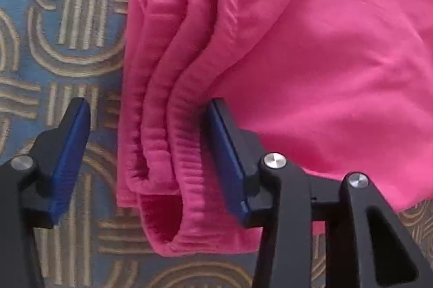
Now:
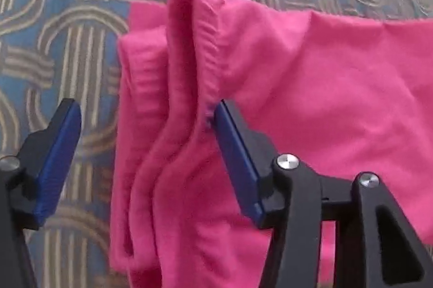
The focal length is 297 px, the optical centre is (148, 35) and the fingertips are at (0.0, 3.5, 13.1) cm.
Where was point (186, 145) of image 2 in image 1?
[207, 46]
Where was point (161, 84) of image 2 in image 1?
out of view
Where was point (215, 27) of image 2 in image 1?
out of view
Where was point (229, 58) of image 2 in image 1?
out of view
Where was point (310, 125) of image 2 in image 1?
[323, 47]
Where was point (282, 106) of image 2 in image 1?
[297, 22]
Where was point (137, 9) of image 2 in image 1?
out of view
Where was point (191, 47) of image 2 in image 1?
out of view
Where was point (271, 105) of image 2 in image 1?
[286, 20]
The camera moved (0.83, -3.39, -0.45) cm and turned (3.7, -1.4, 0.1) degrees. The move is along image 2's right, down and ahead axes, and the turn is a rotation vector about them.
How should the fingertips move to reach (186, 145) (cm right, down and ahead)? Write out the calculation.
In image 1: (207, 46)
Lens distortion: too large to triangulate
Estimated depth ≈ 12.1 cm
Right of the camera ≈ 1.6 cm
Down from the camera ≈ 4.7 cm
From the fingertips = (right, down, depth) - fingertips = (1.6, 4.7, 12.1) - (0.0, 3.5, 13.1) = (1.6, 1.2, -1.0) cm
Is that point where the fingertips would close? yes
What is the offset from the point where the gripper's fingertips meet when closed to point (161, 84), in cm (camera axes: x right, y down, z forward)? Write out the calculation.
In image 1: out of view, so can't triangulate
Estimated depth ≈ 13.6 cm
Right of the camera = (x - centre x) · depth / focal length = (161 - 148) · 13.6 / 297 = 0.6 cm
Down from the camera = (y - centre y) · depth / focal length = (84 - 35) · 13.6 / 297 = 2.2 cm
From the fingertips = (right, down, depth) - fingertips = (0.6, 2.2, 13.6) - (0.0, 3.5, 13.1) = (0.6, -1.3, 0.5) cm
Is that point where the fingertips would close? maybe
